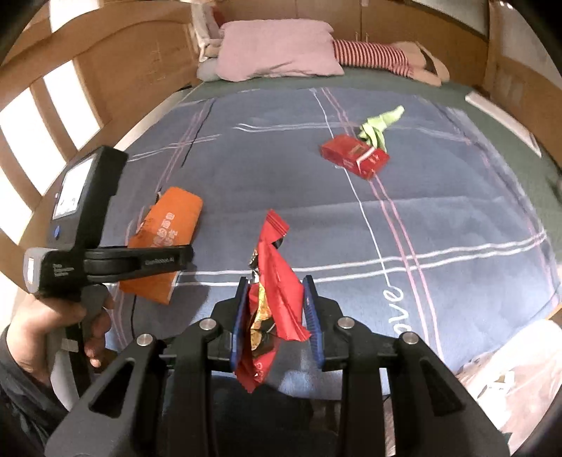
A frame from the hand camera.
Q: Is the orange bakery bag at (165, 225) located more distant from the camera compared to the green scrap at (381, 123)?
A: no
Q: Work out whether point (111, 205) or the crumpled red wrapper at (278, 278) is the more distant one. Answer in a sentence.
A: My answer is point (111, 205).
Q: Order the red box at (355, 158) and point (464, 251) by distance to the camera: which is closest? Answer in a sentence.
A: Point (464, 251) is the nearer one.
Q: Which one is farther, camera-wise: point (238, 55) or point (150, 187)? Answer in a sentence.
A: I'd go with point (238, 55).
